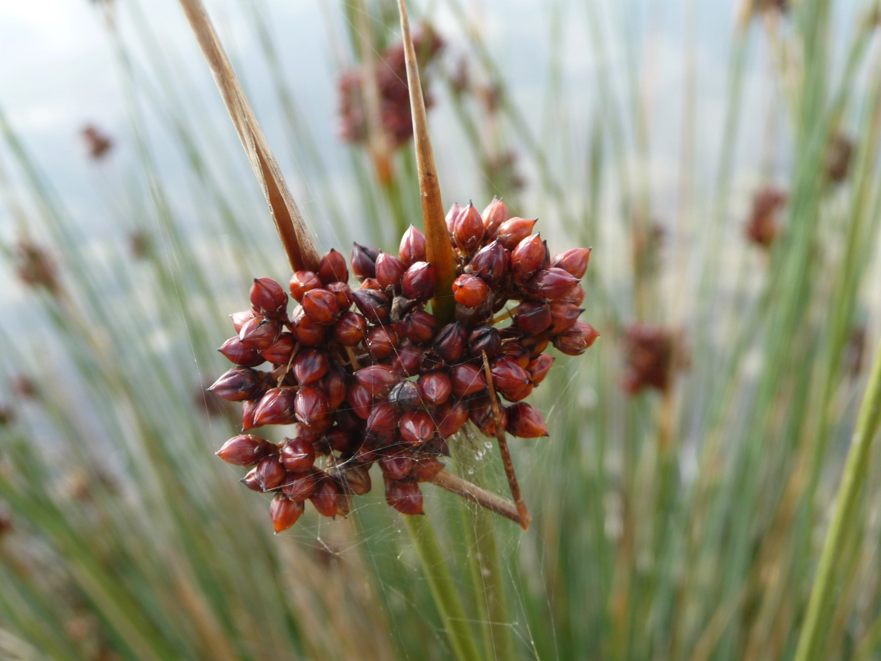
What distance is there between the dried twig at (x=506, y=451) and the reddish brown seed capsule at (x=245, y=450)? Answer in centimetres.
2.6 centimetres

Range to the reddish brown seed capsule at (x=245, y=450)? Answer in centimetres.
7.5 centimetres

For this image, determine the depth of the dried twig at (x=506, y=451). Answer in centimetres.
7.1 centimetres

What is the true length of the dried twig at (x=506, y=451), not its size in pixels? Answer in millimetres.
17 millimetres

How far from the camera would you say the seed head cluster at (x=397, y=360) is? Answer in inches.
2.9 inches

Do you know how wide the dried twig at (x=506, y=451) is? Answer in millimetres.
1 millimetre

